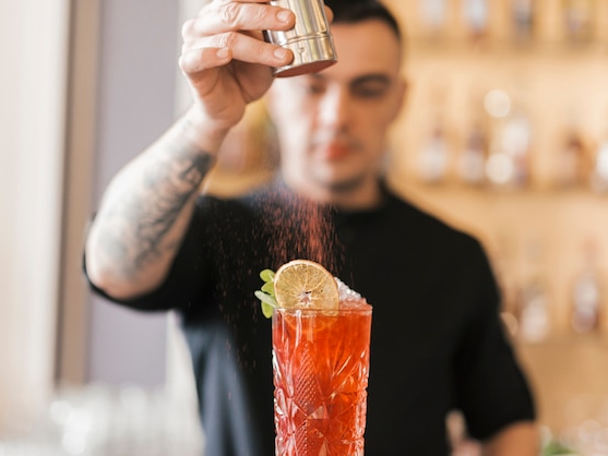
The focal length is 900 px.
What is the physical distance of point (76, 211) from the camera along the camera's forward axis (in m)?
3.38

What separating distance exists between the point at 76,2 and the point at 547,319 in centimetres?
216

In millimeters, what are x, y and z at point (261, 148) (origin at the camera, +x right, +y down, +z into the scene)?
(-157, -292, 3318)

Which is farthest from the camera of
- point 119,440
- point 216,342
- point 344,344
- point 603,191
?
point 603,191

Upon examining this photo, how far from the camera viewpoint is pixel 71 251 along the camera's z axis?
11.1ft

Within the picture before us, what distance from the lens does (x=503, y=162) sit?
3551 mm

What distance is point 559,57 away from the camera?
3.57 metres

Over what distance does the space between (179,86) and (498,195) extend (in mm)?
1323

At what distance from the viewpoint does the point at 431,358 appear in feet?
5.01

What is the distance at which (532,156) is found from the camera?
11.7ft

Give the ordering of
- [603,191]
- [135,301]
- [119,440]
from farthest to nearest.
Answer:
[603,191] > [119,440] > [135,301]

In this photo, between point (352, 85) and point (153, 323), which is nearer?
point (352, 85)

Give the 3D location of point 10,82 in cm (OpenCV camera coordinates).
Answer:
(-109, -54, 335)

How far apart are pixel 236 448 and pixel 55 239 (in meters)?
2.33

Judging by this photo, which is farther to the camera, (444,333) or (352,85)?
(444,333)

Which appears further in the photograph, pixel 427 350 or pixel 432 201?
pixel 432 201

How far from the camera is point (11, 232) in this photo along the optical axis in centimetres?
336

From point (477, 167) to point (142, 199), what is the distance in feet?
7.67

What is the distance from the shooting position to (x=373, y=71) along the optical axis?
141 centimetres

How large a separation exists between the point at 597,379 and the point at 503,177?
2.92 ft

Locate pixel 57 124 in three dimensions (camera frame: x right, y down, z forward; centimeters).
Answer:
(-92, -38, 334)

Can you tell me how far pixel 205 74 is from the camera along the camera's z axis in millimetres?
1026

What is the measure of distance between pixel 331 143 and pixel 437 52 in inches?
92.3
